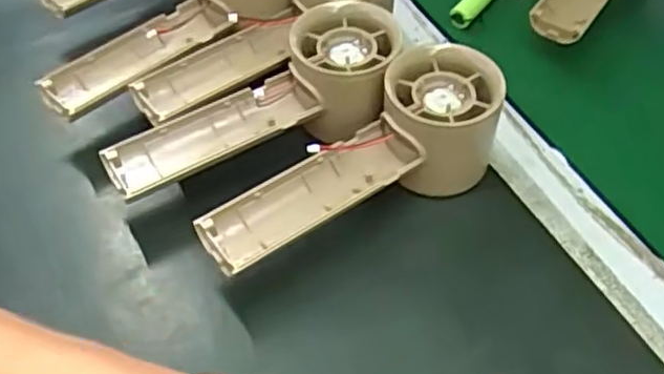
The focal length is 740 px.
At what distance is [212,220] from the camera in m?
0.327

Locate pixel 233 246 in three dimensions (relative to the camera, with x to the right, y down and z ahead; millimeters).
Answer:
(-43, 26, 327)

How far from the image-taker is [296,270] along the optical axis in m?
0.361

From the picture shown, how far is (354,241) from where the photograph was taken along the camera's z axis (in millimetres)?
367

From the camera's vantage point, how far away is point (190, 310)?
1.111 ft

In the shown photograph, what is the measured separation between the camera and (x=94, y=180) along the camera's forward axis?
402 mm

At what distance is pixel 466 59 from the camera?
1.183ft

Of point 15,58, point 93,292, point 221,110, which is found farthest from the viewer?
point 15,58

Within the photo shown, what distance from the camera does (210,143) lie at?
0.376m

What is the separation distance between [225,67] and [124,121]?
0.061 metres

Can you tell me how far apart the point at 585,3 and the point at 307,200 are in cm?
23.0

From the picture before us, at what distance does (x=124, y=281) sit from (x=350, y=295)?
0.105m

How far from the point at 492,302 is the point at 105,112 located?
0.733 feet

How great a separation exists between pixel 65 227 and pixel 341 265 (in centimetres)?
13.6

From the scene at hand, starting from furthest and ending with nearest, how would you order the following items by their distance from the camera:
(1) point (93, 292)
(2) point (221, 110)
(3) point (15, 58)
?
1. (3) point (15, 58)
2. (2) point (221, 110)
3. (1) point (93, 292)

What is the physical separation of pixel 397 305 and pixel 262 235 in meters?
0.068

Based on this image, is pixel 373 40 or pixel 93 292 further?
pixel 373 40

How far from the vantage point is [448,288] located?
0.333 meters

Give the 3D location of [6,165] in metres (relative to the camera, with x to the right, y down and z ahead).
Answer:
(-0.172, -0.012, 0.397)

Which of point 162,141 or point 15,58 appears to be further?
point 15,58

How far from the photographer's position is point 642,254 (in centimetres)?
35.1

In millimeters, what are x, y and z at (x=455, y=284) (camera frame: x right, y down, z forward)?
(56, 44, 334)

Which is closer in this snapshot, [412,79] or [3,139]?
[412,79]
